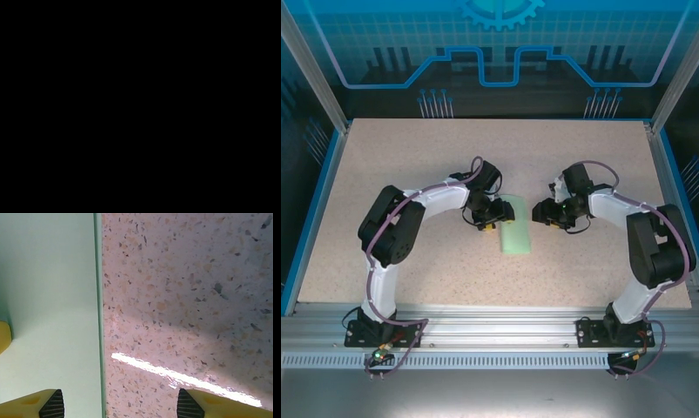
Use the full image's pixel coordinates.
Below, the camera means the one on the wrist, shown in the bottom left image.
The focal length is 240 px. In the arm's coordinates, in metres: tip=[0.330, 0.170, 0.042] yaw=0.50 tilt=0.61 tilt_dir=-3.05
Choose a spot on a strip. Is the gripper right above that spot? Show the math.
Strip: at (39, 275)
Spot straight below the gripper: (156, 367)
Error right in the image ≈ -0.084 m
Error up in the image ≈ 0.045 m
Image right, in the arm's axes = (cos(yaw), sin(yaw)) = (cos(0.50), sin(0.50)) = (0.878, 0.479)
Image up, in the arm's axes = (-sin(yaw), cos(yaw)) = (-0.479, 0.878)
Move = error right · image right + error up · image up = -0.084 · (0.878, 0.479) + 0.045 · (-0.479, 0.878) = (-0.095, -0.001) m
Goal = tip + move = (0.330, 0.170) + (-0.095, -0.001) = (0.235, 0.169) m
Length of the move = √((-0.095)² + (-0.001)²) = 0.095 m
Lined up (within 0.02 m)? 0.095 ≥ 0.02, so no
